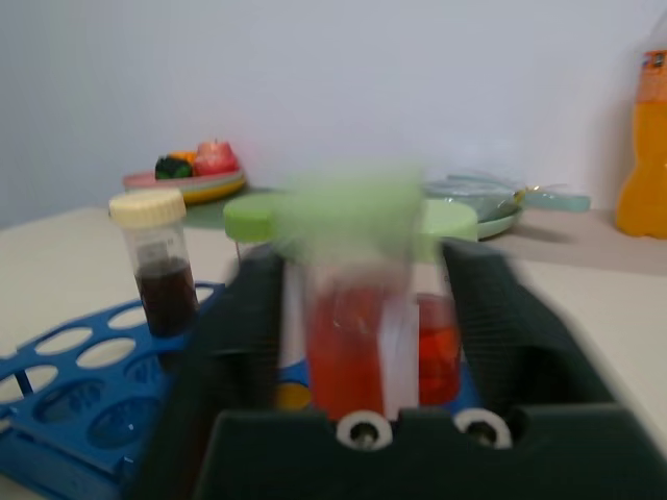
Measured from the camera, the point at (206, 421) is 6.7 centimetres away.
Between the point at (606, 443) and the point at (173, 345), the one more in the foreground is the point at (606, 443).
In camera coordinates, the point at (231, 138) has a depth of 74.1 centimetres.
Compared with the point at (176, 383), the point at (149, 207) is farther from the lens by 11.3 centimetres.
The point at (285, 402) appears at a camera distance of 17.6 centimetres.
